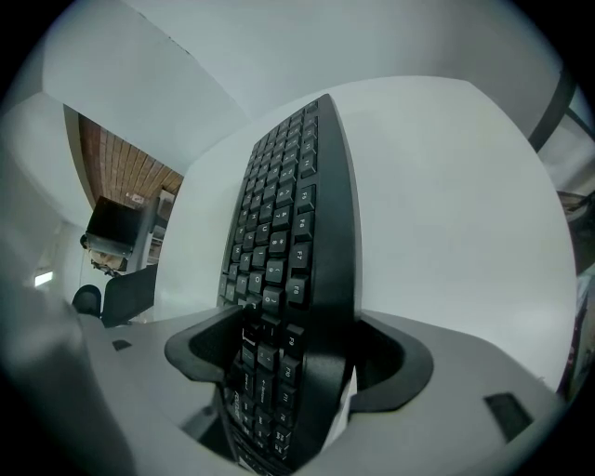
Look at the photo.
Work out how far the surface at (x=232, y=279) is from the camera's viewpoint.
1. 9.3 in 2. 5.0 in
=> 2
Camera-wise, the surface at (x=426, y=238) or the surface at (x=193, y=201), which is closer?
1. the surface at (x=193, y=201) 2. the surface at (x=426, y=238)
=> 2
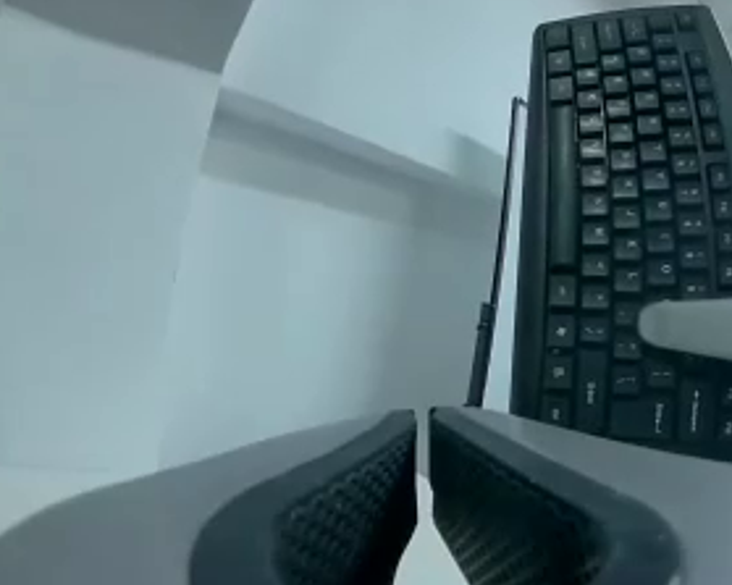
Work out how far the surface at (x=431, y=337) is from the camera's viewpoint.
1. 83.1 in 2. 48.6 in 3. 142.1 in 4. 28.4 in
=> 2
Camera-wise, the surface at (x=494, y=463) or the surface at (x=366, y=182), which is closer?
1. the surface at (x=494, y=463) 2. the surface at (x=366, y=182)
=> 1
